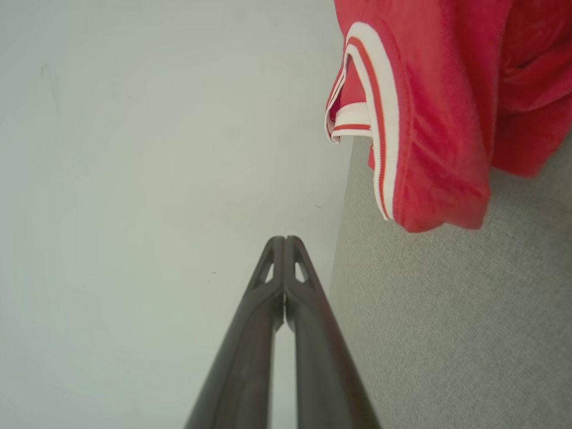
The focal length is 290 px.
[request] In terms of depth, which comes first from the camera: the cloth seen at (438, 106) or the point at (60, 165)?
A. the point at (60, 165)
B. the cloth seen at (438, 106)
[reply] B
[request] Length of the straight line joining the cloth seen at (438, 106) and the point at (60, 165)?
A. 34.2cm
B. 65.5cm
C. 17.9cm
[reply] B
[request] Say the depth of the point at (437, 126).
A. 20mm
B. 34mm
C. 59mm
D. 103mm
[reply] D
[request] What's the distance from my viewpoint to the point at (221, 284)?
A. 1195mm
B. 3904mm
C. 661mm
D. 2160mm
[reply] C
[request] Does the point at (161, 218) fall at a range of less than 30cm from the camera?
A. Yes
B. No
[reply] B
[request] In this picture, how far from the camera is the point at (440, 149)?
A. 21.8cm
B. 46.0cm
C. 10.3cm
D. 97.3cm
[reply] C
